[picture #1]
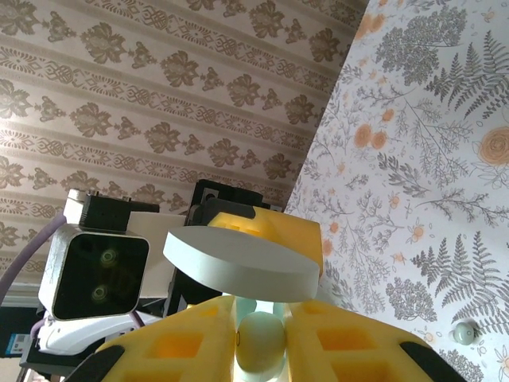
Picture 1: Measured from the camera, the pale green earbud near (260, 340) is three inches away.
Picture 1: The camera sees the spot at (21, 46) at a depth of twenty inches.
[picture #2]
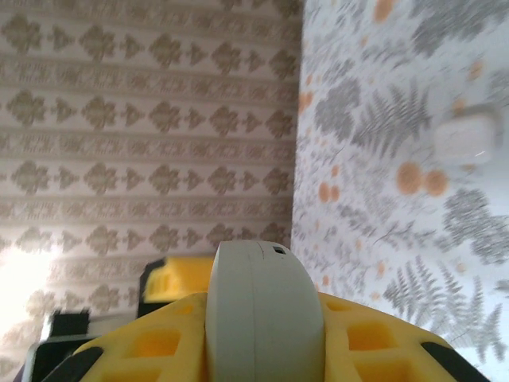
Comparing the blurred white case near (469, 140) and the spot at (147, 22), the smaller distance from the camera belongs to the blurred white case near (469, 140).
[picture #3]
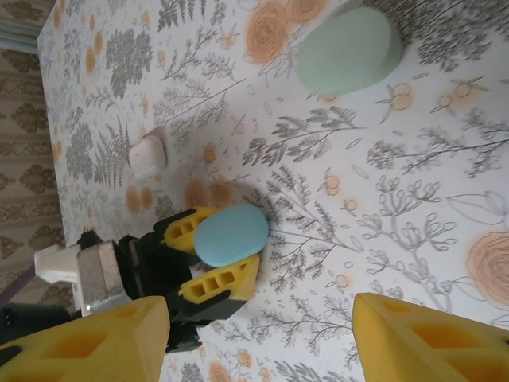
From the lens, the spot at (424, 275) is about seven inches away.
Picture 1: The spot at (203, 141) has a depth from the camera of twenty-six inches.
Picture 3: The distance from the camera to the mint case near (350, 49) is seven inches.
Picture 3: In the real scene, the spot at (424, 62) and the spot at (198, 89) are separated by eight inches, point to point.
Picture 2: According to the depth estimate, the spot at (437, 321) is thirteen inches from the camera.
